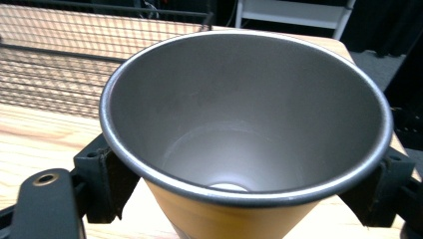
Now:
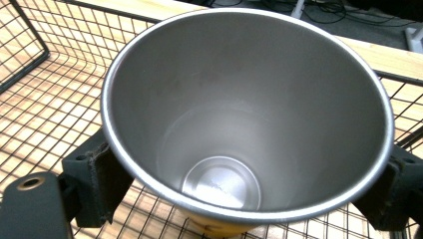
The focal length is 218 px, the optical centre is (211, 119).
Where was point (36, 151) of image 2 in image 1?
out of view
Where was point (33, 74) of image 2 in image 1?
out of view
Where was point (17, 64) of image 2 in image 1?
out of view
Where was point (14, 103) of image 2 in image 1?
out of view
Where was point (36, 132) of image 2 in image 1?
out of view
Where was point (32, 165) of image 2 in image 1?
out of view
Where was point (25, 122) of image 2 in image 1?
out of view
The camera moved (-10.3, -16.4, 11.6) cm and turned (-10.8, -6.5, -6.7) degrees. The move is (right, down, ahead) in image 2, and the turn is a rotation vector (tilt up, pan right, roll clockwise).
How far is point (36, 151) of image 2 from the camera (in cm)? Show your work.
Match in image 1: out of view, so can't triangulate
Depth by eye ≈ 17.9 cm
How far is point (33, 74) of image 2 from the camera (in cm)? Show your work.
Match in image 1: out of view, so can't triangulate
Depth by eye ≈ 23.3 cm
